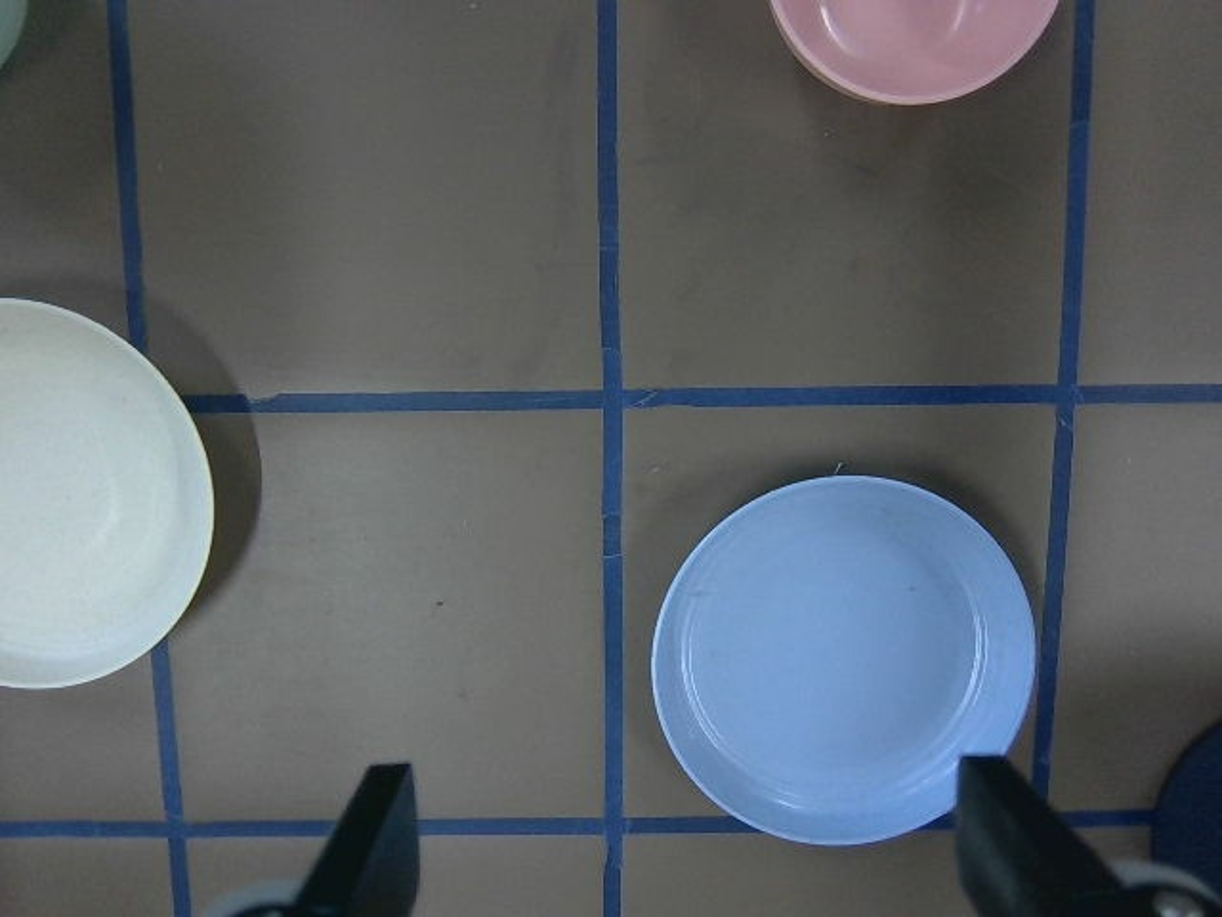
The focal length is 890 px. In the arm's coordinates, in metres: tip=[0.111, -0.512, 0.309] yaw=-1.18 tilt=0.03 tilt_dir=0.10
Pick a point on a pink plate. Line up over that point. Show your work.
Pink plate: pixel (902, 52)
Going straight down, the gripper lands at: (637, 526)
Offset right in the picture ≈ 0.134 m
Offset up in the picture ≈ 0.235 m
Picture right, in the arm's axes = (cos(yaw), sin(yaw)) = (cos(-1.18), sin(-1.18)) = (0.381, -0.925)
Picture up, in the arm's axes = (-sin(yaw), cos(yaw)) = (0.925, 0.381)
Move = offset right × picture right + offset up × picture up = 0.134 × (0.381, -0.925) + 0.235 × (0.925, 0.381) = (0.268, -0.034) m
Goal = tip + move = (0.111, -0.512) + (0.268, -0.034) = (0.379, -0.546) m
Distance to move = √(0.268² + (-0.034)²) = 0.270 m
Lined up to begin with (within 0.02 m)? 0.270 ≥ 0.02, so no
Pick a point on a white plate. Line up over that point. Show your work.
White plate: pixel (104, 467)
Going straight down, the gripper lands at: (637, 526)
Offset right in the picture ≈ -0.275 m
Offset up in the picture ≈ 0.040 m
Picture right, in the arm's axes = (cos(yaw), sin(yaw)) = (cos(-1.18), sin(-1.18)) = (0.381, -0.925)
Picture up, in the arm's axes = (-sin(yaw), cos(yaw)) = (0.925, 0.381)
Move = offset right × picture right + offset up × picture up = -0.275 × (0.381, -0.925) + 0.040 × (0.925, 0.381) = (-0.068, 0.270) m
Goal = tip + move = (0.111, -0.512) + (-0.068, 0.270) = (0.043, -0.242) m
Distance to move = √((-0.068)² + 0.270²) = 0.278 m
Lined up to begin with (within 0.02 m)? 0.278 ≥ 0.02, so no
